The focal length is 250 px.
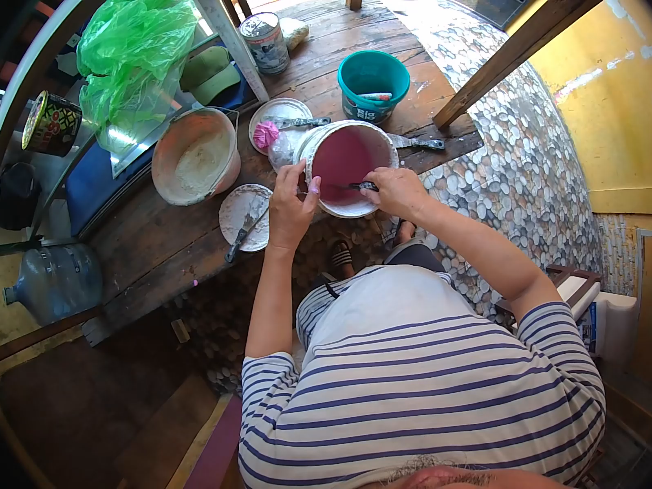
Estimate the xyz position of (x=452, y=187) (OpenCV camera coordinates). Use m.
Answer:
(0.741, -0.337, 1.317)

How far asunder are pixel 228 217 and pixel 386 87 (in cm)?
56.2

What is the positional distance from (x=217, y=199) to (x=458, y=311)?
2.107ft

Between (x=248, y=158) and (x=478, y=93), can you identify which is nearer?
(x=478, y=93)

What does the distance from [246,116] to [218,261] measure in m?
0.42

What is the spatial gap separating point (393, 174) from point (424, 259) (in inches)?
20.94

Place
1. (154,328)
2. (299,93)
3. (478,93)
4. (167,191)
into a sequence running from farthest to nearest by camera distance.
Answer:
(154,328) → (299,93) → (167,191) → (478,93)

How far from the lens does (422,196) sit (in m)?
0.38

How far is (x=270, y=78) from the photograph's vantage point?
24.54 inches

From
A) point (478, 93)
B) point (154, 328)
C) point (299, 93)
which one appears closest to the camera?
point (478, 93)

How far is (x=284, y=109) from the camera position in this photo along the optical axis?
24.67 inches

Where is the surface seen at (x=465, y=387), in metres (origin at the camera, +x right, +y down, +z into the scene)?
(0.128, 0.133, 0.178)

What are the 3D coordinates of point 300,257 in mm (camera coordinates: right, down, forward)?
(-143, 74, 1382)

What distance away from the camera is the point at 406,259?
0.86 metres

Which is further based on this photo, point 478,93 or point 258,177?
point 258,177

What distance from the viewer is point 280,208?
39.1 centimetres

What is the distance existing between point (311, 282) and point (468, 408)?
1.22 meters

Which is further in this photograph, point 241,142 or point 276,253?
point 241,142

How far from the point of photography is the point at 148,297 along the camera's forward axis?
27.49 inches

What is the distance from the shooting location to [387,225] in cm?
135.7

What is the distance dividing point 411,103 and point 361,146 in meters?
0.25

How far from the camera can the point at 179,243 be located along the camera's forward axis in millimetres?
677

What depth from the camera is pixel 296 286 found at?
141.7 cm
